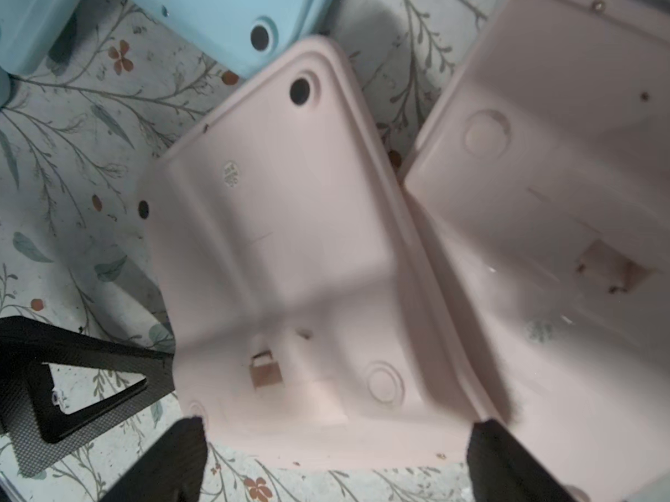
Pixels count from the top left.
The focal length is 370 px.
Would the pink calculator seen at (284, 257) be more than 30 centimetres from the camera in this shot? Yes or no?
No
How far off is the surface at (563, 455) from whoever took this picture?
12.4 centimetres
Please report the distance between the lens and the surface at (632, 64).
9.3 centimetres
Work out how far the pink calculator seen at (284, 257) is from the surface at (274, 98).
4.8 centimetres
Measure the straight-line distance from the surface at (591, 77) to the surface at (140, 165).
17.9 centimetres
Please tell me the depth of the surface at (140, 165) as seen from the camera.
17.5 centimetres
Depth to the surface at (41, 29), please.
14.4 centimetres
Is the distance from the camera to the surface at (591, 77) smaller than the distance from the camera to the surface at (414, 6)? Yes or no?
Yes
